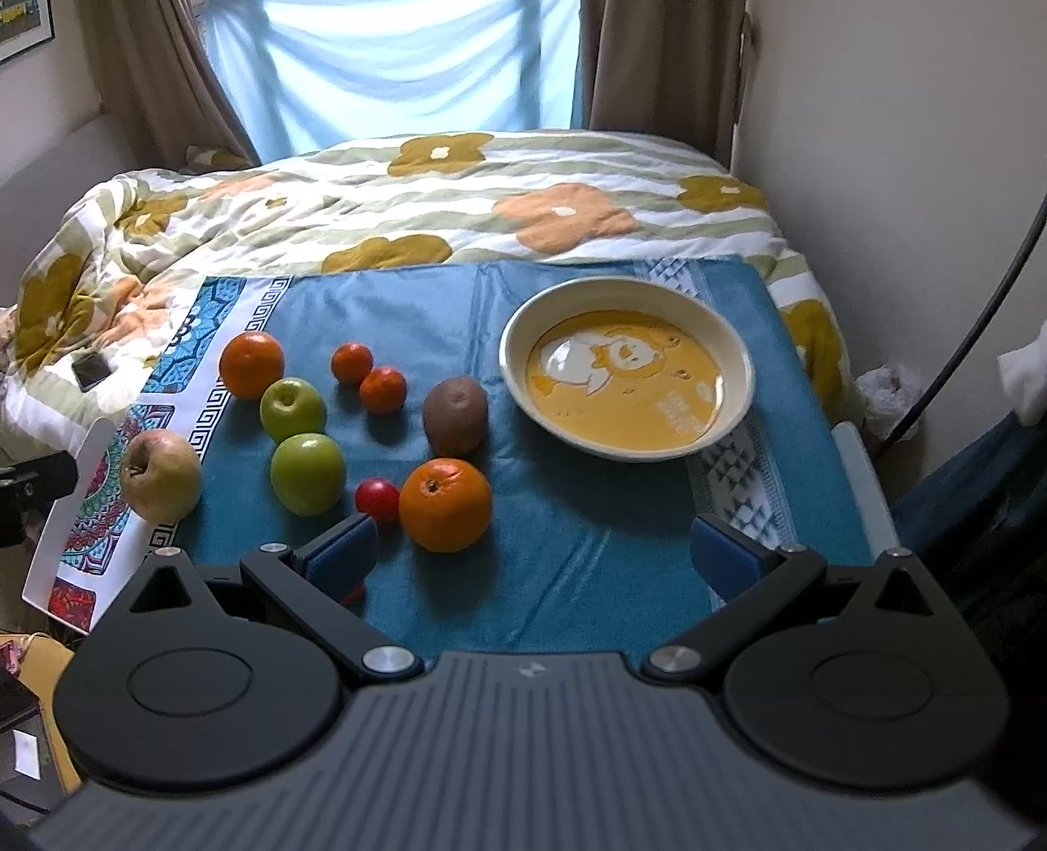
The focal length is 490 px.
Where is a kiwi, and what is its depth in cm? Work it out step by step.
Location: (456, 406)
Endpoints: (423, 416), (487, 416)
Size in pixels = 487 - 423 = 64 px
Real size ≈ 4.7 cm
Depth = focal length × real size / size in pixels = 490 × 4.7 / 64 = 36.0 cm
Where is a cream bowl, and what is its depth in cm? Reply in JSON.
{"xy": [568, 300], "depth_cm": 43.8}
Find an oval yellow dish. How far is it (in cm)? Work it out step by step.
Location: (623, 367)
Endpoints: (501, 340), (751, 399)
Size in pixels = √((751 - 501)² + (399 - 340)²) = 257 px
Real size ≈ 19.9 cm
Depth = focal length × real size / size in pixels = 490 × 19.9 / 257 = 37.9 cm
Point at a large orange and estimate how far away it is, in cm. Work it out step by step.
Location: (445, 501)
Endpoints: (445, 458), (445, 552)
Size in pixels = 552 - 458 = 94 px
Real size ≈ 5.8 cm
Depth = focal length × real size / size in pixels = 490 × 5.8 / 94 = 30.2 cm
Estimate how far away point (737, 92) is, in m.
1.21
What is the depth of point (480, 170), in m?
1.12
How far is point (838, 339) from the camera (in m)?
0.71
